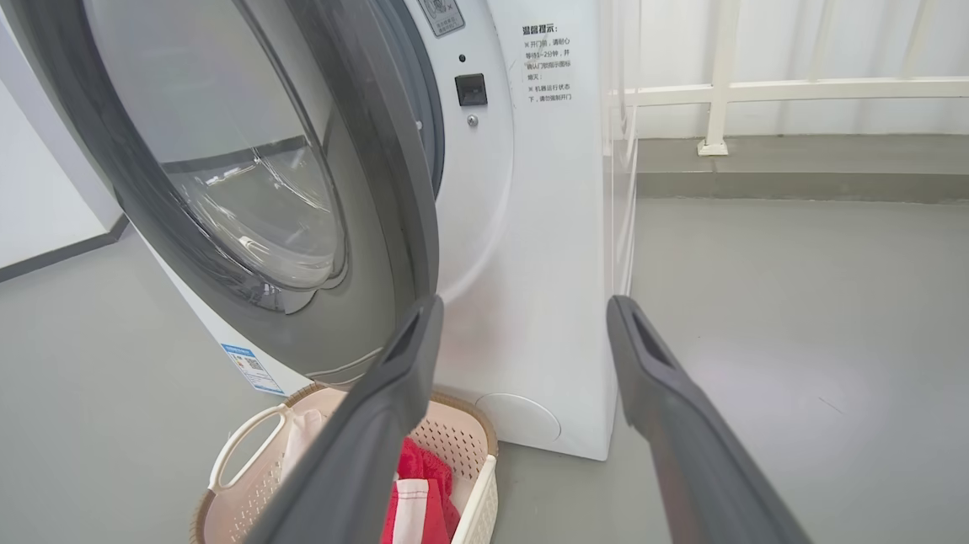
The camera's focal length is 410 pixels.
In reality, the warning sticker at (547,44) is 0.032 metres wide.
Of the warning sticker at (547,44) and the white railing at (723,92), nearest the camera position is the warning sticker.
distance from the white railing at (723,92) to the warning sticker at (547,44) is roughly 1.071 metres
